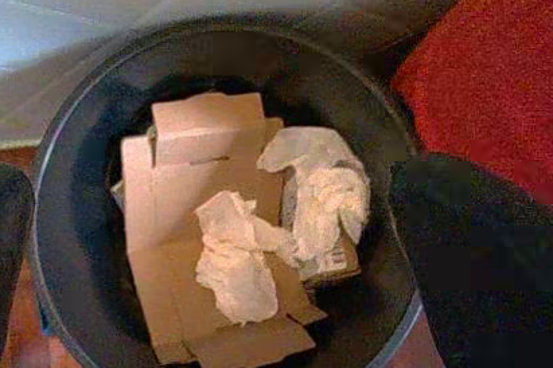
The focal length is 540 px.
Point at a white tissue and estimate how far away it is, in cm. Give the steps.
Pixel: (334, 186)
Edge pixels: (293, 127), (339, 235)
Apparent span = sqrt((339 - 293)**2 + (235 - 127)**2) = 117 px
Actual span ~ 10.7 cm
Distance = focal length * actual span / apparent span = 540 * 10.7 / 117 = 49.4 cm
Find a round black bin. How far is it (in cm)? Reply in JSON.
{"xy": [310, 87], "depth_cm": 45.0}
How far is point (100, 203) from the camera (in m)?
0.526
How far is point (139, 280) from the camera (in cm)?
51.9
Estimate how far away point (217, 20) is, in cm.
39.6
